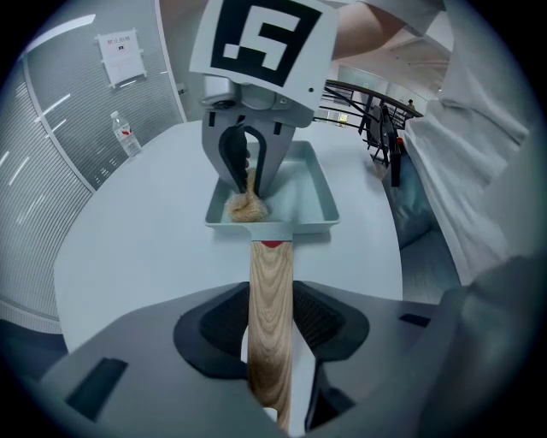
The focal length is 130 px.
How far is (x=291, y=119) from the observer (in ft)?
0.329

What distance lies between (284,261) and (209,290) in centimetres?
9.8

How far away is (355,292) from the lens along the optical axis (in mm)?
127

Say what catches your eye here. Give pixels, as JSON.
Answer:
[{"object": "clear water bottle", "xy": [126, 135]}]

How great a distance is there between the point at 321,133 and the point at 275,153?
0.366 metres

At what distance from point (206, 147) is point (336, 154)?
313 mm

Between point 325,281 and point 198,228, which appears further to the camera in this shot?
point 198,228

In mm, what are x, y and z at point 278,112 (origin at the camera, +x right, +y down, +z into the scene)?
(7, -97, 97)

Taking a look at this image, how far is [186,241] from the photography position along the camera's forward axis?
0.169 meters

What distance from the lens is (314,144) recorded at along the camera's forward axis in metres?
0.321

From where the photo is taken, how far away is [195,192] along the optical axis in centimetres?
22.5

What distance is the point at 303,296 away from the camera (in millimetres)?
82

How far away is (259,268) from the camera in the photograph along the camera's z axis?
0.352ft

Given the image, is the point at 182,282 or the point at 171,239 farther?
the point at 171,239

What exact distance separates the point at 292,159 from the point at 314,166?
62mm

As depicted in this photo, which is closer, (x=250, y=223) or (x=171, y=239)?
(x=250, y=223)

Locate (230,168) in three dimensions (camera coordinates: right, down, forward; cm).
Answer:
(-5.0, -6.3, 15.0)

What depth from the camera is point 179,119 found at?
36.57 inches
